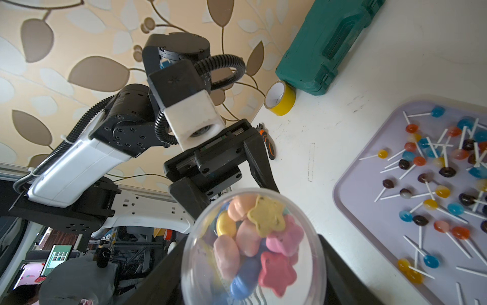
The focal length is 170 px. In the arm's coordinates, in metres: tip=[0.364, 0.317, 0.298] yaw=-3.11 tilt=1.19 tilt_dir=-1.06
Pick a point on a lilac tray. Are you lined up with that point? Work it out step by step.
Lilac tray: pixel (374, 217)
Where the gripper would land if it went straight down: (248, 246)
Gap right in the picture ≈ -0.005 m (as if seen from straight overhead; perspective puts the point's pixel right of the landing spot)
Gap up in the picture ≈ 0.045 m
Picture right, in the arm's axes = (cos(yaw), sin(yaw)) = (cos(-3.11), sin(-3.11)) = (-1.000, -0.032)
Picture up, in the arm's axes = (-sin(yaw), cos(yaw)) = (0.032, -1.000)
Move = gap right × picture right + gap up × picture up = -0.005 × (-1.000, -0.032) + 0.045 × (0.032, -1.000) = (0.006, -0.045) m
Target = tip + move = (0.364, 0.317) + (0.006, -0.045) = (0.370, 0.272) m
Distance to move = √(0.006² + (-0.045)²) = 0.045 m
Lined up (within 0.02 m)? 0.045 ≥ 0.02, so no
